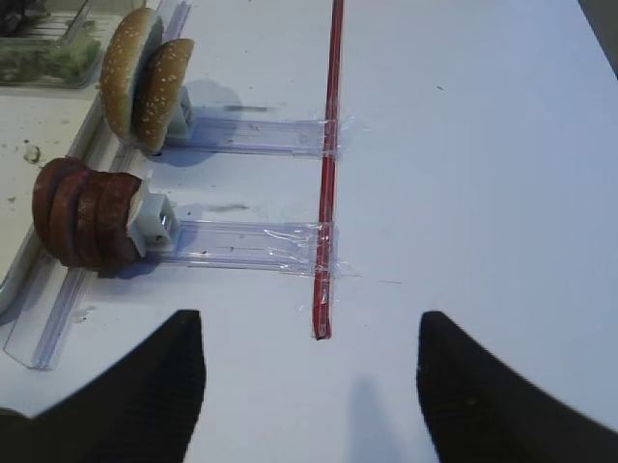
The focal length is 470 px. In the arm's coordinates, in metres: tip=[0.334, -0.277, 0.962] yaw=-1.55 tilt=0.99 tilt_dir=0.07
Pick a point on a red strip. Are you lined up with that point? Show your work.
Red strip: at (327, 173)
Going straight down, the gripper lands at: (331, 455)
Gap right in the picture ≈ 0.002 m
Gap up in the picture ≈ 0.203 m
Picture right, in the arm's axes = (cos(yaw), sin(yaw)) = (cos(-1.55), sin(-1.55)) = (0.021, -1.000)
Picture up, in the arm's axes = (-sin(yaw), cos(yaw)) = (1.000, 0.021)
Move = gap right · picture right + gap up · picture up = 0.002 · (0.021, -1.000) + 0.203 · (1.000, 0.021) = (0.203, 0.002) m
New position = tip + move = (0.334, -0.277) + (0.203, 0.002) = (0.537, -0.275) m
Length of the move = √(0.203² + 0.002²) = 0.203 m
Lined up (within 0.02 m)? 0.203 ≥ 0.02, so no
